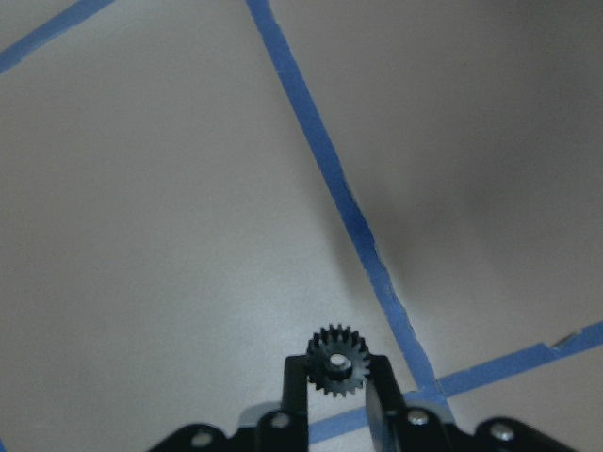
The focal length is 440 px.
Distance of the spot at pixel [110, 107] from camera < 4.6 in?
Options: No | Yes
No
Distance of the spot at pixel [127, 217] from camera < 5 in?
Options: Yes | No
No
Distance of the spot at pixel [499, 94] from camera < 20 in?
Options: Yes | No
Yes
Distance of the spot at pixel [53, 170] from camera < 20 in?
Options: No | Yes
Yes
